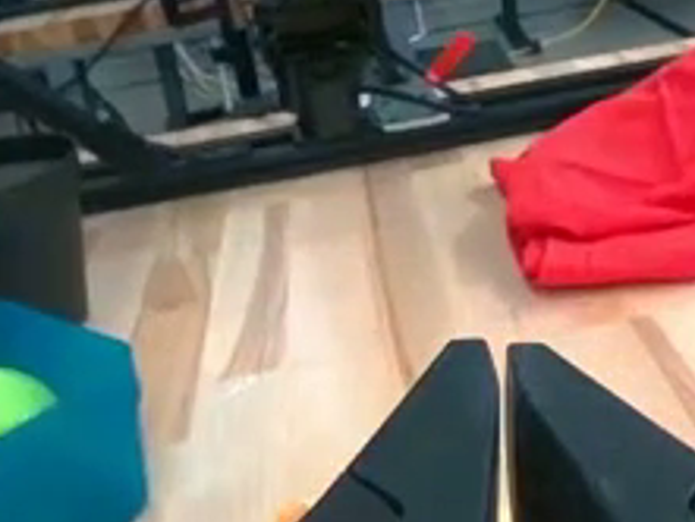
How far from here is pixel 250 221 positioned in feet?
2.265

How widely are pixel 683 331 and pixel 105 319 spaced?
1.037ft

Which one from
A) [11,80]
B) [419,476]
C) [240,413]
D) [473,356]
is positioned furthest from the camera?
[11,80]

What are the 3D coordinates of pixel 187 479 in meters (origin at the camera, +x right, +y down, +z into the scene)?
(-0.065, 0.090, 0.435)

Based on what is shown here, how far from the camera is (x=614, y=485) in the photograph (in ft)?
0.241

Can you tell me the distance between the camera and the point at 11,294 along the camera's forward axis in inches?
21.49

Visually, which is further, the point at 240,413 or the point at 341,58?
the point at 341,58

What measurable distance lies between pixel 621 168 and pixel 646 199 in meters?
0.048

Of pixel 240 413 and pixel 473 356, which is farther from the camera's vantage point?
pixel 240 413

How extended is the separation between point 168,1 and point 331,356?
0.221 m

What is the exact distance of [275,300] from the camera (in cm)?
57.6

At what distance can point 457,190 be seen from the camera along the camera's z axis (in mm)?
676

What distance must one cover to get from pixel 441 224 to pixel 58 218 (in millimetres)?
222

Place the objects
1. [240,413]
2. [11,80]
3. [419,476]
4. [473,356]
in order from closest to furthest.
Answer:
1. [419,476]
2. [473,356]
3. [240,413]
4. [11,80]

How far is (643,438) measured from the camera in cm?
8.1

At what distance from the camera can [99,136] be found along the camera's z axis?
743 millimetres

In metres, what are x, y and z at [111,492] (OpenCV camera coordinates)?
(-0.088, 0.087, 0.400)

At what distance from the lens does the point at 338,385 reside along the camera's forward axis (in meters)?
0.480

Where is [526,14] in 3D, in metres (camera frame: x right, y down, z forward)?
(0.798, -1.094, 4.459)

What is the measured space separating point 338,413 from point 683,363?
0.152m

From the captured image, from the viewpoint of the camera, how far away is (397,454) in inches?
3.13

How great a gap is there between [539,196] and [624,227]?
5.1cm

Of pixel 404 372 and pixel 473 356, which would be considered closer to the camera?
pixel 473 356
